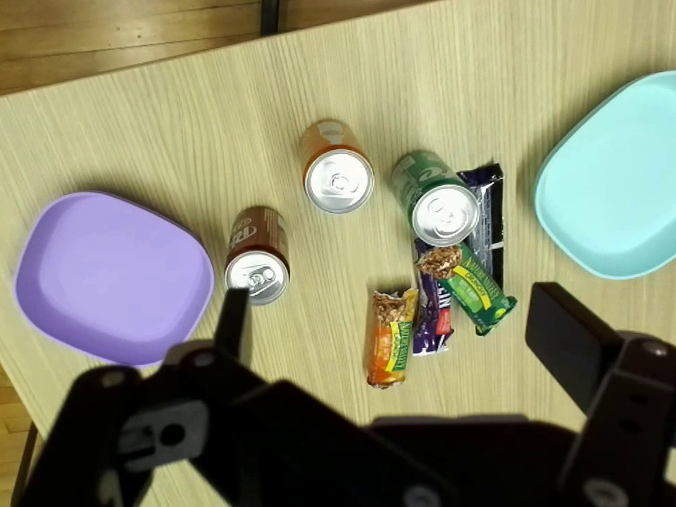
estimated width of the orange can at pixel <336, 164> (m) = 0.051
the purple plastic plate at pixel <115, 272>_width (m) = 0.185
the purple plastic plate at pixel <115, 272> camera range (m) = 0.543
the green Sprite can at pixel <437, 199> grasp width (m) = 0.051
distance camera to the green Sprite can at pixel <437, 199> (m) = 0.412
